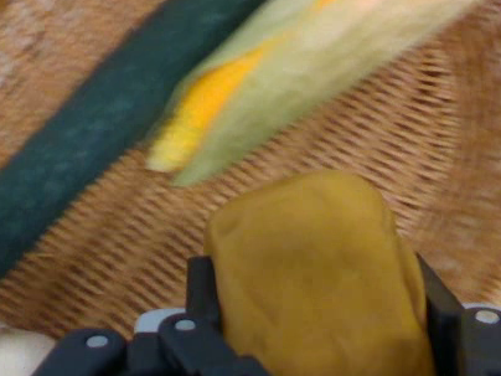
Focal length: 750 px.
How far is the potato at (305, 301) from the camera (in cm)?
16.7
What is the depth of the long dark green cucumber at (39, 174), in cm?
31.8
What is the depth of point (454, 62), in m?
0.35
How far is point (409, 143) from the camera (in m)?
0.35
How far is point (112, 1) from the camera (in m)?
0.39
